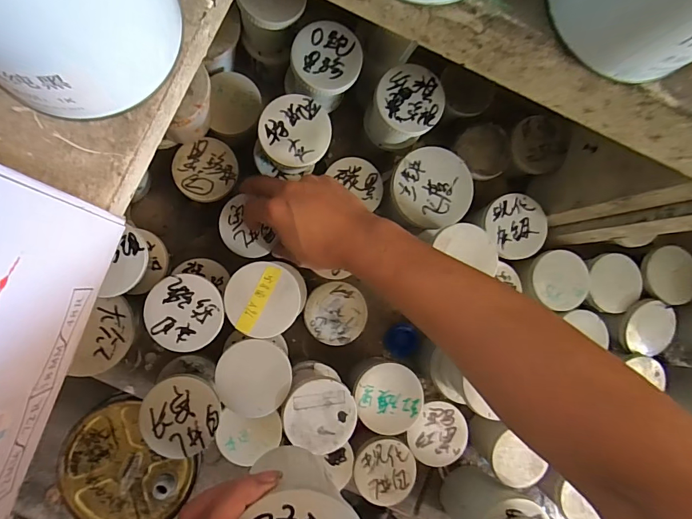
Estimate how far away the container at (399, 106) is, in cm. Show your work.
Endpoints: (405, 63), (405, 147)
Physical size ≈ 9.4 cm
Size in the image = 147 - 63 = 84 px
Focal length ≈ 400 px
Distance = focal length * physical size / size in the image = 400 * 9.4 / 84 = 44.8 cm
